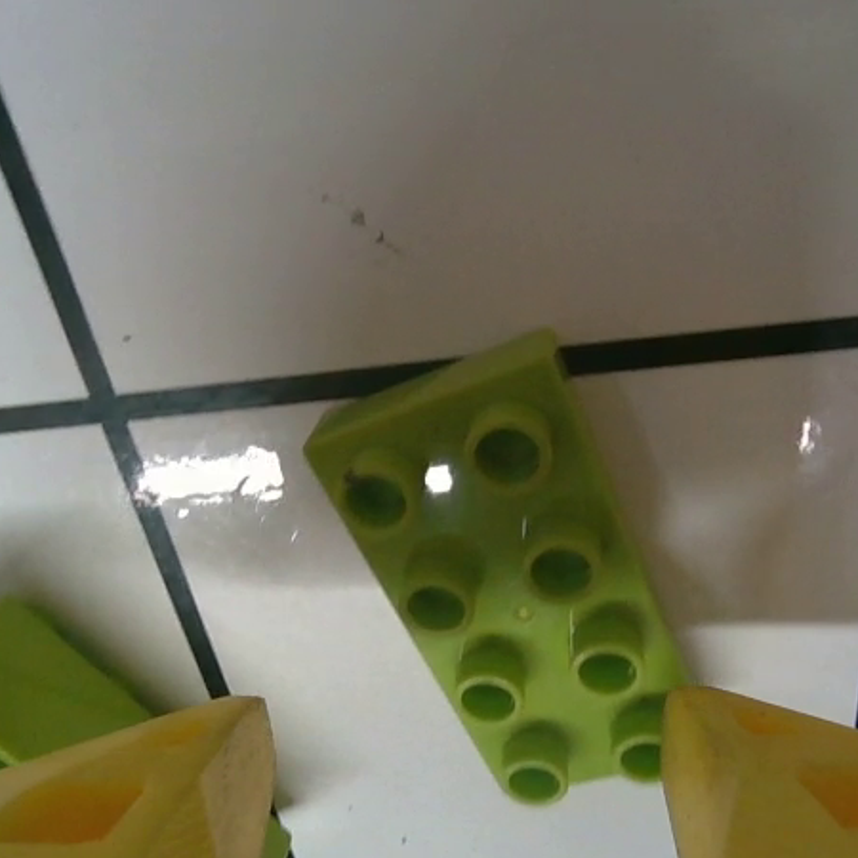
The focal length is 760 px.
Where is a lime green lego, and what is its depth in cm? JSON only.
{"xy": [462, 475], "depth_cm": 8.9}
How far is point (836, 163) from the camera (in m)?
0.075
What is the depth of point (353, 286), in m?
0.088
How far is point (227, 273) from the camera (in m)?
0.089
